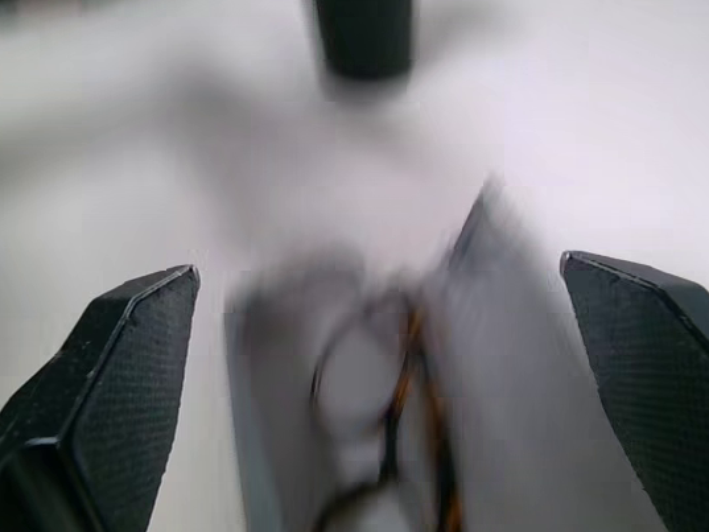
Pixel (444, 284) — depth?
It's about 0.217 m away.
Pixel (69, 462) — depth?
It's about 0.056 m away.
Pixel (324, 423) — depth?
It's about 0.187 m away.
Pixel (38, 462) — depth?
It's about 0.055 m away.
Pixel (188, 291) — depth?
It's about 0.095 m away.
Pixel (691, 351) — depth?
It's about 0.068 m away.
